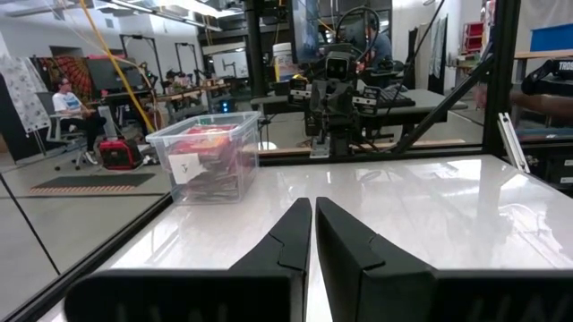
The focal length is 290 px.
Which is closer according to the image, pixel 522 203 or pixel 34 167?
pixel 522 203

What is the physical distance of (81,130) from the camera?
14.116 feet

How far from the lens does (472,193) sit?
511 millimetres

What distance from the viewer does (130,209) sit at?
8.728 ft

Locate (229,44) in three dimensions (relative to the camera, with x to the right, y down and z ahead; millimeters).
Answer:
(-974, -1974, 4752)

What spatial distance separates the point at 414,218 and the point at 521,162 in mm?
329

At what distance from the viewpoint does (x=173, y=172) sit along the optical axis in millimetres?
569

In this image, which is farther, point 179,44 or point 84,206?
point 179,44

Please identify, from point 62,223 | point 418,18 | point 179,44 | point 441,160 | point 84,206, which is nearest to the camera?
point 441,160

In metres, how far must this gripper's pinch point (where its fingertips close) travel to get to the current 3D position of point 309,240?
0.035

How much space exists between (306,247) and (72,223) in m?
3.149

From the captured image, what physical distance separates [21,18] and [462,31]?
21.804 feet

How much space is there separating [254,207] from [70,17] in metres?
5.651

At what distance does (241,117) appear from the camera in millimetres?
752

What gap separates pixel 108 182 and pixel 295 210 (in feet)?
13.051

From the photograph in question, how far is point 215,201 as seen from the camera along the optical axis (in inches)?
23.25

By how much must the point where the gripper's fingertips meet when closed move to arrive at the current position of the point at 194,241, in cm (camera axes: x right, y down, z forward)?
(-15.9, 10.4, 34.7)

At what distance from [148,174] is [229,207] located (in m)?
3.435

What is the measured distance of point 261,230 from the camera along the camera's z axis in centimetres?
47.1

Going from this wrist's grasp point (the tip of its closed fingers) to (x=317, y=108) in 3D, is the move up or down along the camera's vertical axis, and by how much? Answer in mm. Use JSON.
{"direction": "up", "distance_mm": 124}

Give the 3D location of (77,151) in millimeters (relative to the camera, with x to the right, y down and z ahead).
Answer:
(-3465, -206, 4705)

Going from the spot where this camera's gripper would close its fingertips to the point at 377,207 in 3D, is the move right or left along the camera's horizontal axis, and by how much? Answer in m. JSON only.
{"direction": "right", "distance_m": 0.142}

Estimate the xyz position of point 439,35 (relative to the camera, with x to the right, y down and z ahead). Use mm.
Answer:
(2361, -2026, 4513)

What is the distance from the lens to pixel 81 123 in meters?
4.195

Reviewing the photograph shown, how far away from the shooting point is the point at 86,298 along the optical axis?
0.035 meters

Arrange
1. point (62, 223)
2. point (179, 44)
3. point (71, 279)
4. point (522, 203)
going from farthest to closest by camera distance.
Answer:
point (179, 44) > point (62, 223) > point (522, 203) > point (71, 279)

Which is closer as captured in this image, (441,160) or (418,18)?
(441,160)
